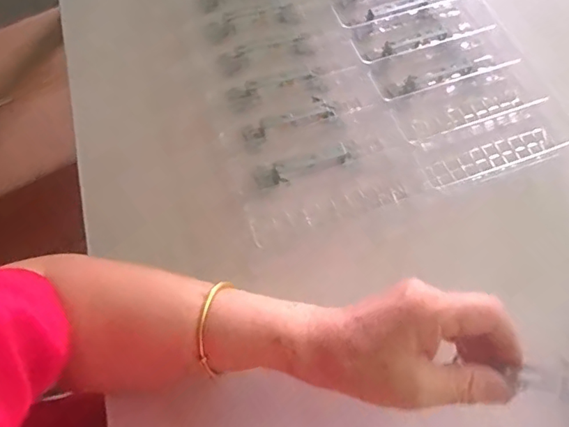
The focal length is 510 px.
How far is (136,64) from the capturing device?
1.870ft

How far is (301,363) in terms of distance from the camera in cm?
34.0

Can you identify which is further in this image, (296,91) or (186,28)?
(186,28)

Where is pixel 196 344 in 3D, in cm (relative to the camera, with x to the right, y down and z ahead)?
(-6.0, 8.8, 36.0)

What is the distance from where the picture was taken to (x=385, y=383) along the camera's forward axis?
31.8cm

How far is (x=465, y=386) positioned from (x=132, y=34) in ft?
1.68

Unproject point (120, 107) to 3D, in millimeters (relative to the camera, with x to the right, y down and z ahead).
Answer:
(-179, -117, 546)

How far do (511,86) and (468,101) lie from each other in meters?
0.05

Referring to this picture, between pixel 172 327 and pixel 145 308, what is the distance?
24 millimetres

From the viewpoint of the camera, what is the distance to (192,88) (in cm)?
54.6

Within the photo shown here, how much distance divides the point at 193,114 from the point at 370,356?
32.4 centimetres

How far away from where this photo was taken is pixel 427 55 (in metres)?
0.54

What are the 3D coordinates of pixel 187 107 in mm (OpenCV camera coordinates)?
(-104, -115, 537)

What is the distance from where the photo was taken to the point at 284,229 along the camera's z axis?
1.553 feet

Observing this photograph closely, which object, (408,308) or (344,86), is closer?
(408,308)

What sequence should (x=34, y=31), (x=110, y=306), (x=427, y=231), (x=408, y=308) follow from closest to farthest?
(x=408, y=308)
(x=110, y=306)
(x=427, y=231)
(x=34, y=31)

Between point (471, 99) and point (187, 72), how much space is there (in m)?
0.31

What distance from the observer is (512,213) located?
1.548 ft

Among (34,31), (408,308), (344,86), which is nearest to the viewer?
(408,308)

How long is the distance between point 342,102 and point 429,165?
0.11m

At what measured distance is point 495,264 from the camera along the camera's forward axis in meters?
0.45

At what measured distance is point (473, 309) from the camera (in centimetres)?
31.7
